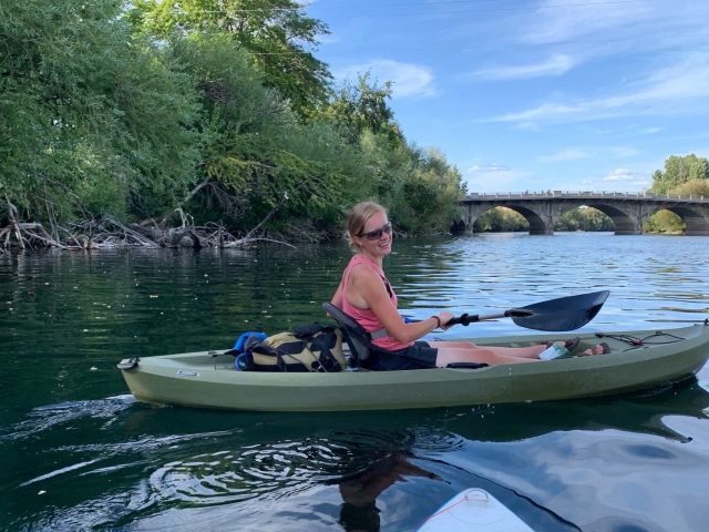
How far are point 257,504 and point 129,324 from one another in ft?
17.6

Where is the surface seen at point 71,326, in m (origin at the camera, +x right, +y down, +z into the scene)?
(-3.51, 0.75, 7.56)

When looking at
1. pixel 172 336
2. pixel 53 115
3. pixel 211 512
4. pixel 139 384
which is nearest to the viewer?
pixel 211 512

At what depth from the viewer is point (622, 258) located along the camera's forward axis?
71.6ft

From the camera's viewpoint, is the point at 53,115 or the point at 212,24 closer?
the point at 53,115

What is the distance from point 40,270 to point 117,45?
547cm

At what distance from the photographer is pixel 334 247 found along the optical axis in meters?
27.7

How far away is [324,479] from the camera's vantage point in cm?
335

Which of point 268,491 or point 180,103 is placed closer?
point 268,491

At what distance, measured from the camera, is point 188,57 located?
24.7 metres

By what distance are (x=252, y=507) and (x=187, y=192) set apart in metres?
23.7

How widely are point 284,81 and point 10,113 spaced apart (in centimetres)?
2439

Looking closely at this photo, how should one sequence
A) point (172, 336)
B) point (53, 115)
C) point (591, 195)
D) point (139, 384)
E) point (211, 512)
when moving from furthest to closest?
point (591, 195), point (53, 115), point (172, 336), point (139, 384), point (211, 512)

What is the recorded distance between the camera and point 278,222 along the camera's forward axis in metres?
30.3

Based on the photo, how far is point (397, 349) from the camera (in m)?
4.61

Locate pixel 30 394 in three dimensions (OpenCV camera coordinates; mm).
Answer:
(-2554, 1009, 4807)

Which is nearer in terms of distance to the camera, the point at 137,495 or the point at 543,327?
the point at 137,495

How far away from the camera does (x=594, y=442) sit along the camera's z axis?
13.0 feet

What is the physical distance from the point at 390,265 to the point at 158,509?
48.3 feet

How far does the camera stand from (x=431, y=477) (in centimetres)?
339

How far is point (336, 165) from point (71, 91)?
17.2 metres

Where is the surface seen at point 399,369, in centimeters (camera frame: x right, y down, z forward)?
(34, 79, 462)

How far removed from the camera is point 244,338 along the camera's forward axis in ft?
15.6
